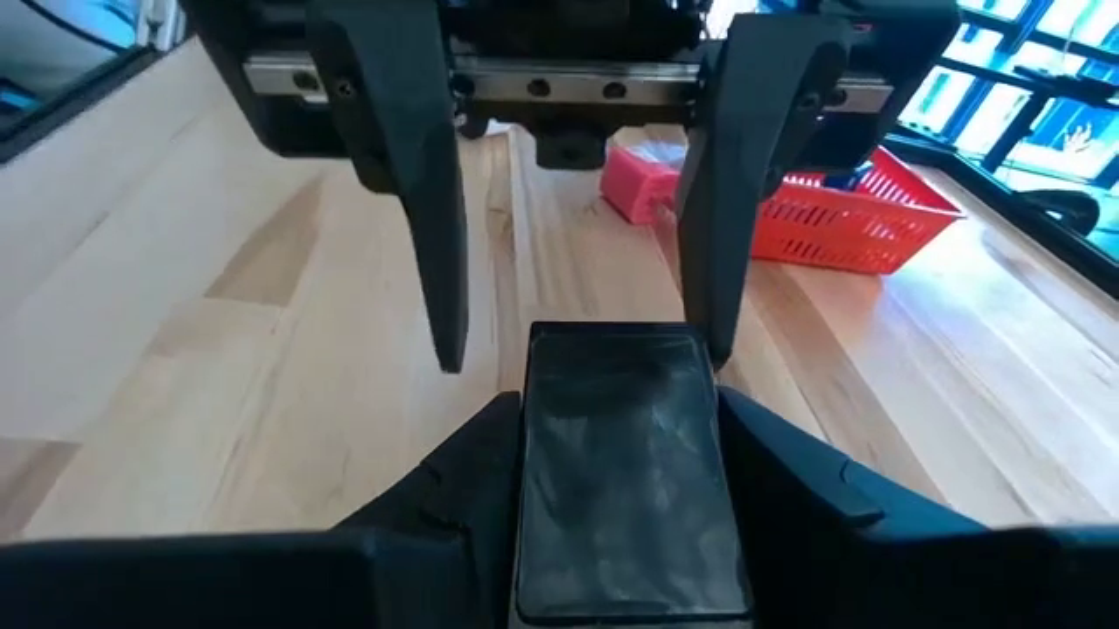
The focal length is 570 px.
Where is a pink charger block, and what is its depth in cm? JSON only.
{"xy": [639, 182], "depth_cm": 33.7}
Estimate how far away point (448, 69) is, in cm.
13.7
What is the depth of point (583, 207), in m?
0.35
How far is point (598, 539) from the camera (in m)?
0.08
